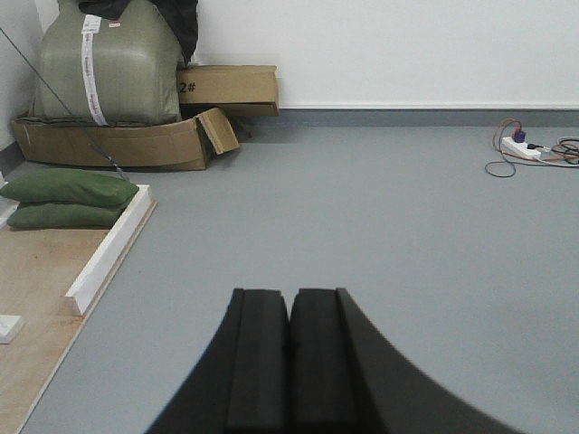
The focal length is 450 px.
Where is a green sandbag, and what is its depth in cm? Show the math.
Position in the image: (77, 185)
Opposite edges: (68, 202), (70, 168)
Apparent size = √((70 - 68)² + (202 - 168)²) = 34 px
Actual size ≈ 13.2 cm
Depth = focal length × actual size / apparent size = 450 × 13.2 / 34 = 174.7 cm
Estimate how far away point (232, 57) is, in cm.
241.5
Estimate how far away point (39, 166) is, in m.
2.215
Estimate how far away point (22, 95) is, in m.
2.248
